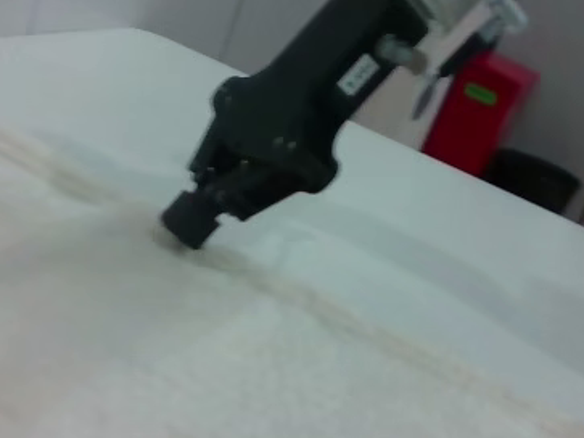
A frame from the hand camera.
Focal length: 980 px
The surface at 541,45: more than 600 cm from the lens or not? Return a boolean. -> false
So how far is the surface at 195,65 from the surface at 541,45? -> approximately 233.4 cm
Estimate the distance that separates the surface at 205,293 and the surface at 353,139. -> approximately 38.3 cm
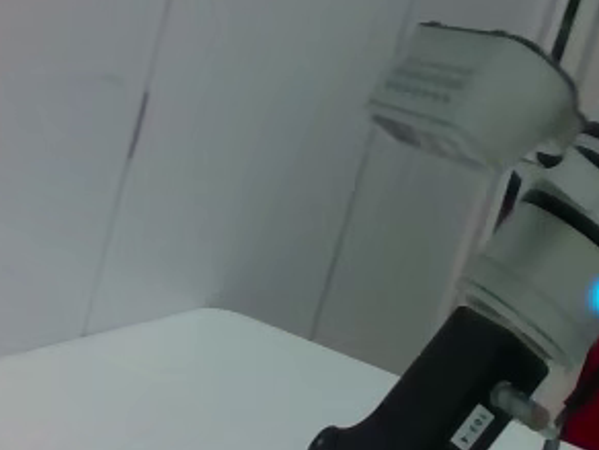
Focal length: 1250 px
The surface at 189,122: more than 200 cm from the lens or not? Return a boolean. -> false
So how far is the surface at 42,56 from the surface at 269,303? -> approximately 39.5 cm
Estimate the distance that separates the surface at 351,438 and the surface at 189,122. -> approximately 36.0 cm
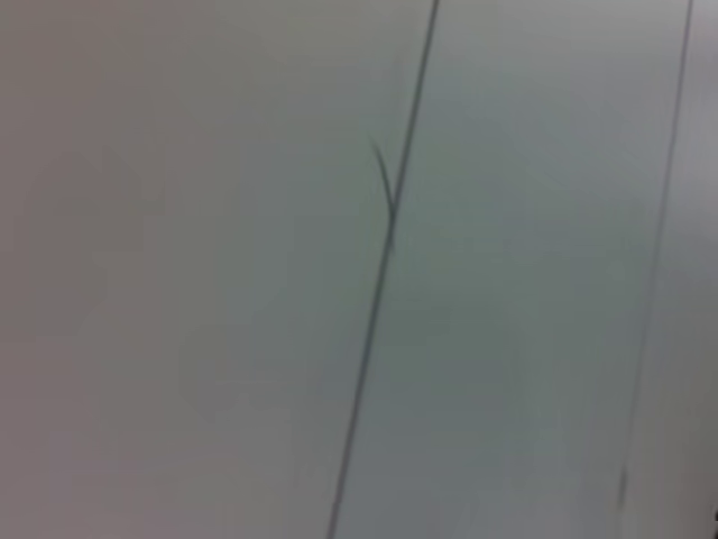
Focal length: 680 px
The surface at 576,148: more than 30 cm from the lens or not? Return a boolean. -> true
So how far is the surface at 244,277 from the surface at 485,239? -> approximately 23.6 cm
Estimate the distance that separates the surface at 349,124 and the surface at 576,148. -> approximately 27.6 cm
